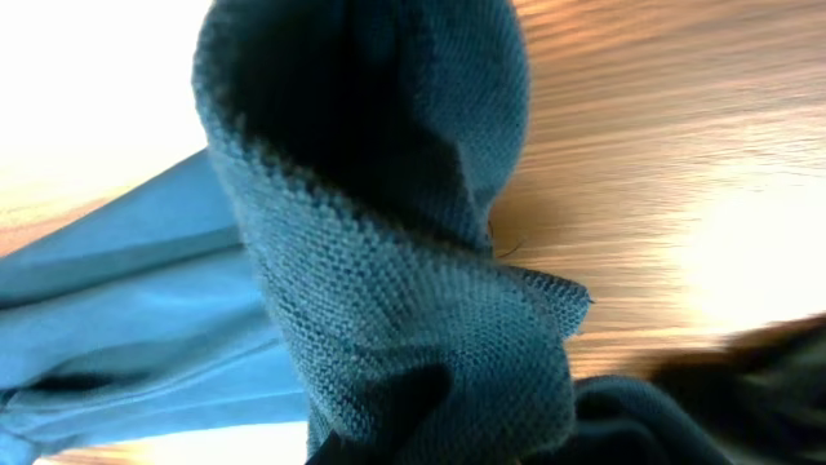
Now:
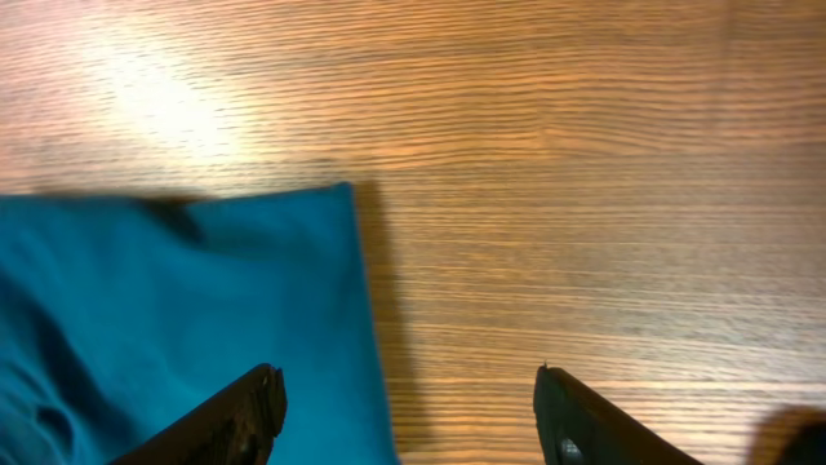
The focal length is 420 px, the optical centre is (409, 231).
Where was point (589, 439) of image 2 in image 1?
on the gripper
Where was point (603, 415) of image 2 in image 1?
on the gripper
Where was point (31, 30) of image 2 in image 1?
out of view
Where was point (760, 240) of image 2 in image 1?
[560, 181]
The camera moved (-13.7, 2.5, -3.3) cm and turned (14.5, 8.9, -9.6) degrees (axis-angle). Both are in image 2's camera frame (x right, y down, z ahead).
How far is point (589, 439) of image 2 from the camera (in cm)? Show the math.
In image 1: it moves with the camera, so can't triangulate
Depth by eye: about 7.0 cm
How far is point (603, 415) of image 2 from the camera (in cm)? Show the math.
In image 1: it moves with the camera, so can't triangulate
Depth by eye: about 6.8 cm
